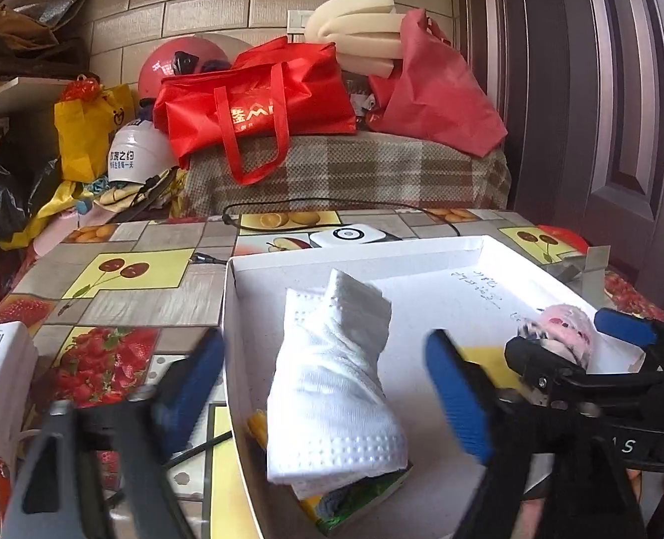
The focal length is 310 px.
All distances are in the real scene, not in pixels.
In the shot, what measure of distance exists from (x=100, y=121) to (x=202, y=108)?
326mm

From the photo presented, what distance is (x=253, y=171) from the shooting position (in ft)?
1.787

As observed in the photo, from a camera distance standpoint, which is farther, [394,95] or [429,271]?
[394,95]

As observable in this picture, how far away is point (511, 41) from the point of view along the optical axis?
52.6cm

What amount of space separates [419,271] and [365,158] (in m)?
0.343

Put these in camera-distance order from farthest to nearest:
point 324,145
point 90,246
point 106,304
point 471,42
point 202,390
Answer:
1. point 471,42
2. point 324,145
3. point 90,246
4. point 106,304
5. point 202,390

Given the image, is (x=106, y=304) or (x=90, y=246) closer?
(x=106, y=304)

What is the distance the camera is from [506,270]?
0.316m

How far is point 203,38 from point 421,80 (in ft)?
1.775

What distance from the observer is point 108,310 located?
0.247 meters

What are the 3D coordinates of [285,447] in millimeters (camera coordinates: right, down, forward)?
(-15, 58, 87)

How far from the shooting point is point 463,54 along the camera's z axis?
2.234 feet

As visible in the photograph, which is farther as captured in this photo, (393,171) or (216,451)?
(393,171)

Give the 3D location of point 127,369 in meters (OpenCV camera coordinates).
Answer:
(-0.157, 0.079, 0.189)

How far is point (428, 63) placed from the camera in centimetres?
51.1

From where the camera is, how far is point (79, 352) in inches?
7.53

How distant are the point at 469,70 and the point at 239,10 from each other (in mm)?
672

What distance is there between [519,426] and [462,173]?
626 millimetres

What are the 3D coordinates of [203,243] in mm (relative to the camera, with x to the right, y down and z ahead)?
(-176, -35, 394)

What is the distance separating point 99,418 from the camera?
0.198ft

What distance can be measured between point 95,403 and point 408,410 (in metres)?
0.217

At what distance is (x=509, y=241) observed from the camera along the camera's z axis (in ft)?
1.400

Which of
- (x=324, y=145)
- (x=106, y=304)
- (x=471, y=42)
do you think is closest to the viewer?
(x=106, y=304)
